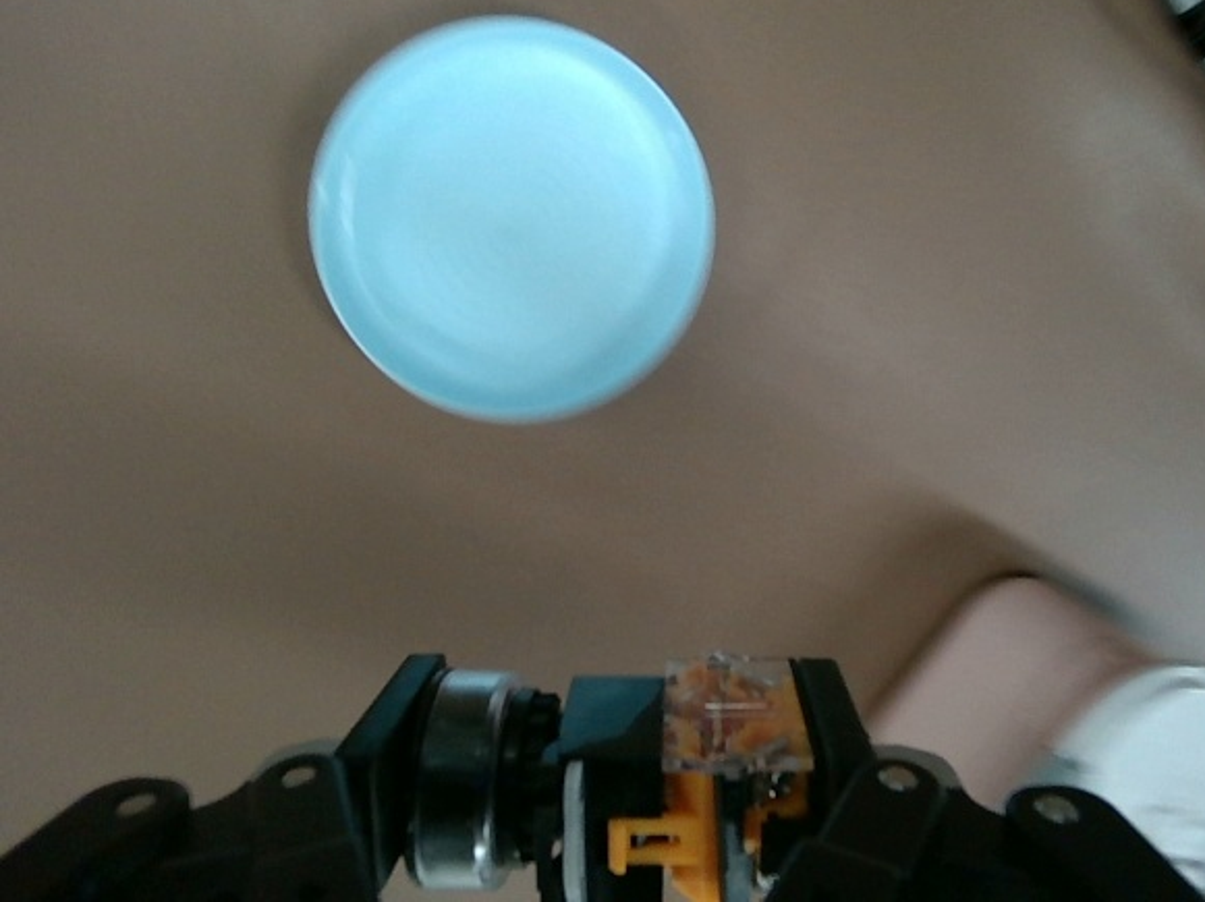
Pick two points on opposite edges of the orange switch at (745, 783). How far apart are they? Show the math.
Physical span: about 2.4 cm
Edges: (664, 753), (808, 806)
Apparent span = sqrt((808 - 664)^2 + (806 - 753)^2) = 153 px
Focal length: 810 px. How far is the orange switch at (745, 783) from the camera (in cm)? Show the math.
Depth = focal length * physical span / apparent span = 810 * 2.4 / 153 = 12.7 cm
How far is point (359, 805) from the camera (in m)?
0.12
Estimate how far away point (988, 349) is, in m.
0.52
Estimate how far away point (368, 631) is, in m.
0.46
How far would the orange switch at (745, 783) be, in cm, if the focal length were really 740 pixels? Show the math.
Depth = focal length * physical span / apparent span = 740 * 2.4 / 153 = 11.6 cm
